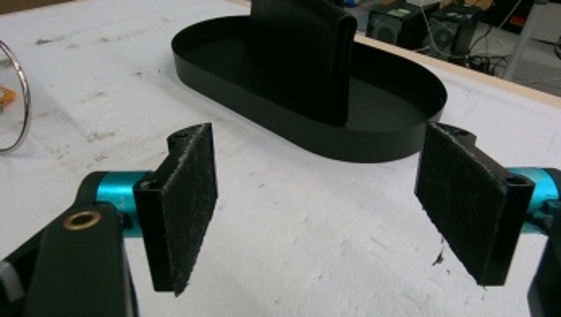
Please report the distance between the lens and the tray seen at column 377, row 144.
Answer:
about 26 cm
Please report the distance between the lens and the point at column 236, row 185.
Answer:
about 25 cm
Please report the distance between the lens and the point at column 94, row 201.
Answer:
about 8 cm
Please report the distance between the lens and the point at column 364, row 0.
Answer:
about 292 cm
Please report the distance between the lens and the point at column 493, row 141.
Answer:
about 29 cm
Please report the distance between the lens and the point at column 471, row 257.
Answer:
about 8 cm
